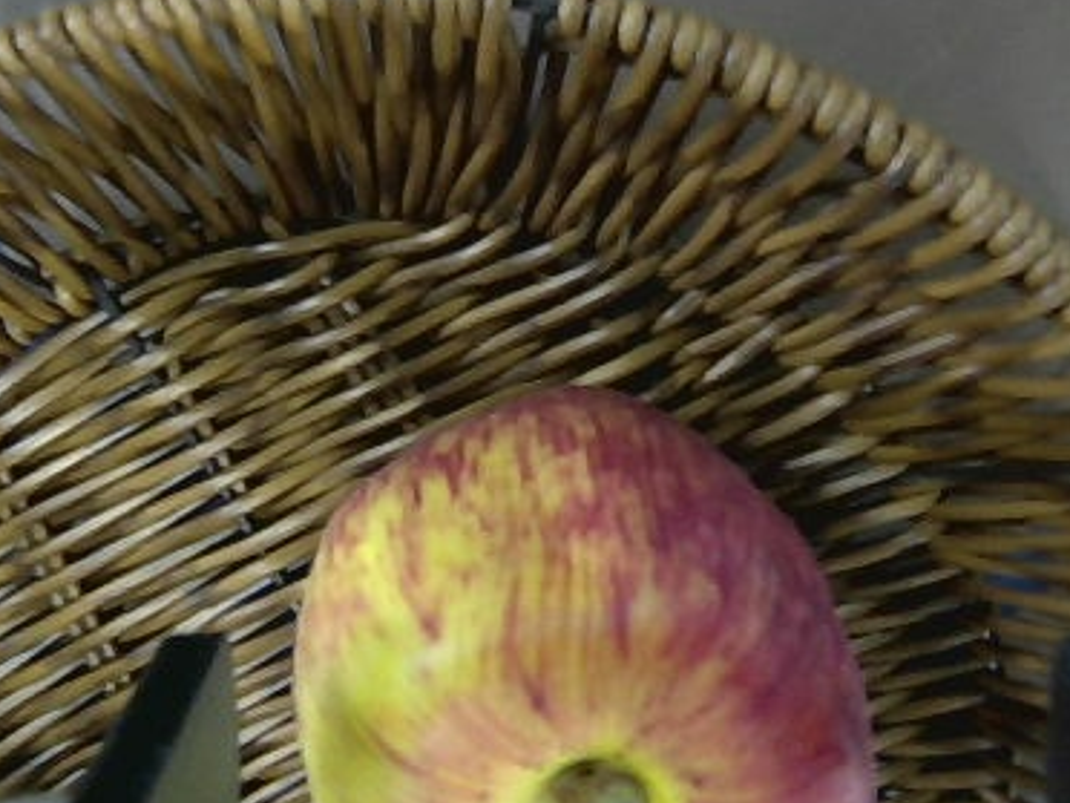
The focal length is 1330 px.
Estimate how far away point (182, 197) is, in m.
0.174
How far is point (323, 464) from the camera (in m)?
0.181
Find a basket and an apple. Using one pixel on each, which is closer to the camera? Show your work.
Basket: pixel (12, 387), depth ≈ 17.8 cm
Apple: pixel (582, 695), depth ≈ 13.0 cm
Comparison: 13.0 < 17.8
Closer: apple
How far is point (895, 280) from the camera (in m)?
0.168
